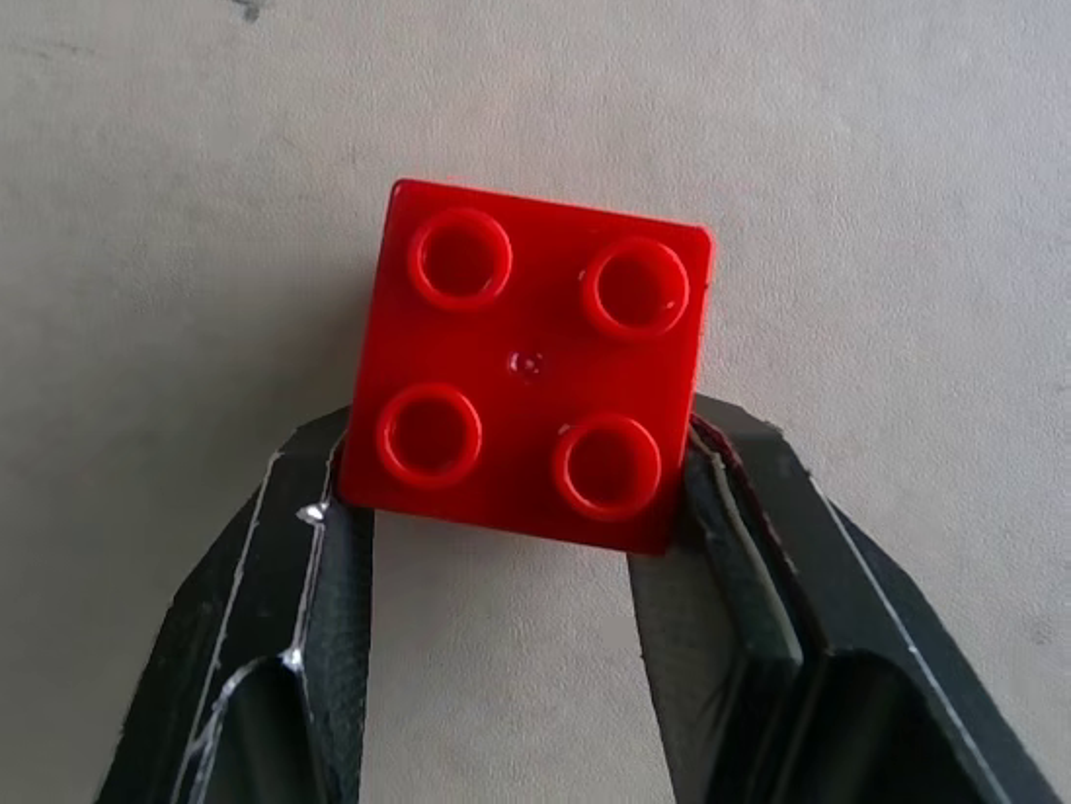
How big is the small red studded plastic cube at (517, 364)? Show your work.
True size ≈ 3.2 cm
Opposite edges: (365, 339), (692, 393)
Size in the image = sqrt((692 - 365)^2 + (393 - 339)^2) = 331 px
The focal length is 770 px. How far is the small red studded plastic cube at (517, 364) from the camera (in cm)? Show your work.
Distance = focal length * true size / size in the image = 770 * 3.2 / 331 = 7.4 cm
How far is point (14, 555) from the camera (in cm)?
10.4
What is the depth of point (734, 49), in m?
0.114
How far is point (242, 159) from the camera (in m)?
0.113
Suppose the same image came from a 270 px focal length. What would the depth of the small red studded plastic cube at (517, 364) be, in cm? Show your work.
Distance = focal length * true size / size in the image = 270 * 3.2 / 331 = 2.6 cm
